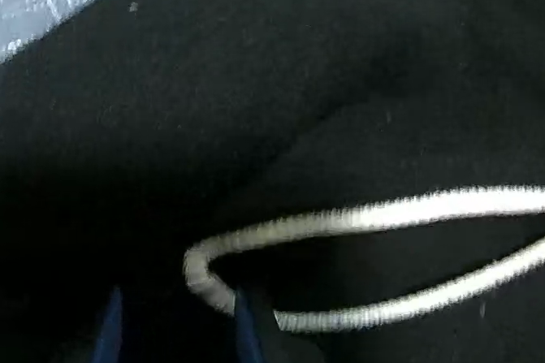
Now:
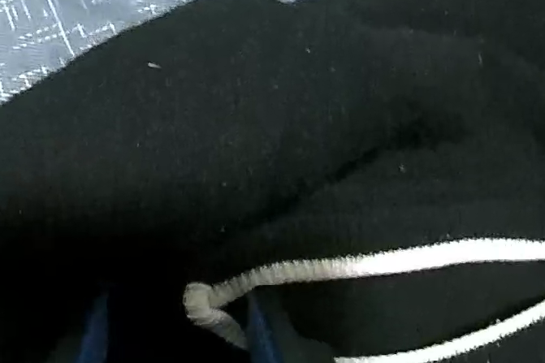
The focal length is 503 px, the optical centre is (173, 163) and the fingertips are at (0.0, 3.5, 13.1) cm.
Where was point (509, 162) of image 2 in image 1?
[500, 112]
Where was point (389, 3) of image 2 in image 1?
out of view
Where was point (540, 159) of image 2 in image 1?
[533, 108]
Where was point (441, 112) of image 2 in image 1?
[426, 62]
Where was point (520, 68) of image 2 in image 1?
[509, 21]
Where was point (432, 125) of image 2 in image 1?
[417, 75]
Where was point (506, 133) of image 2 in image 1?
[496, 82]
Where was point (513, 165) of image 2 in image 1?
[505, 114]
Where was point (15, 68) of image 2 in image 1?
[4, 37]
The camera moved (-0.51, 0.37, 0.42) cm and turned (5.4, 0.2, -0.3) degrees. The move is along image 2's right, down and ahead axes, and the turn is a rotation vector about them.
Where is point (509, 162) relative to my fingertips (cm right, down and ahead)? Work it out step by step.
In image 1: (500, 112)
Lens distortion: too large to triangulate
Estimated depth ~ 13.8 cm
Right of the camera ~ 11.0 cm
Down from the camera ~ 0.0 cm
Offset = (right, down, depth) - fingertips = (11.0, 0.0, 13.8) - (0.0, 3.5, 13.1) = (11.0, -3.5, 0.7) cm
Between the fingers? no
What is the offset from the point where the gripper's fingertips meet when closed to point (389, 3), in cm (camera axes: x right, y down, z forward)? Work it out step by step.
In image 1: out of view, so can't triangulate
Estimated depth ~ 15.8 cm
Right of the camera ~ 7.5 cm
Down from the camera ~ -5.6 cm
Offset = (right, down, depth) - fingertips = (7.5, -5.6, 15.8) - (0.0, 3.5, 13.1) = (7.5, -9.1, 2.7) cm
Between the fingers? no
